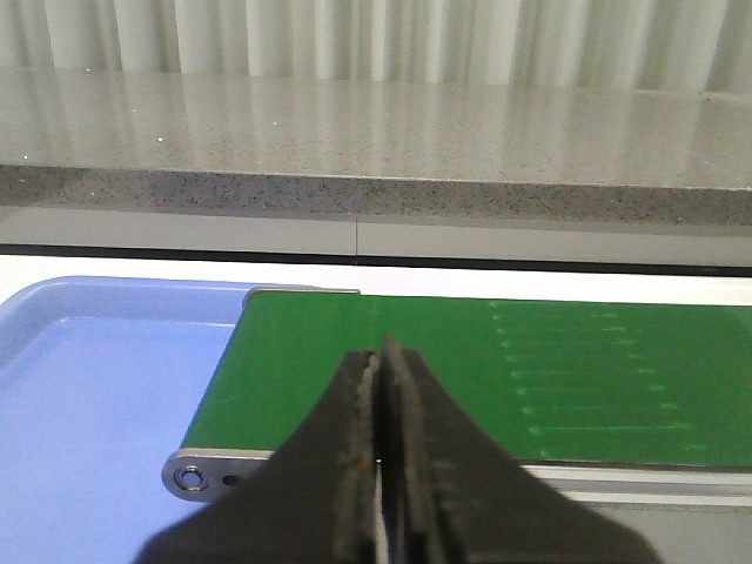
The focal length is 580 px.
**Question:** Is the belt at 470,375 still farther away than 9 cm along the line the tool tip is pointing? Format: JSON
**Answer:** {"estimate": true}

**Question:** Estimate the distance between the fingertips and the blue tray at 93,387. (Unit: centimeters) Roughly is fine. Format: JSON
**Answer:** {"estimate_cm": 35}

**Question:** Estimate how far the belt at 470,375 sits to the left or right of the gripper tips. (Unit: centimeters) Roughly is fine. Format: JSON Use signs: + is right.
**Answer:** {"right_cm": 5}

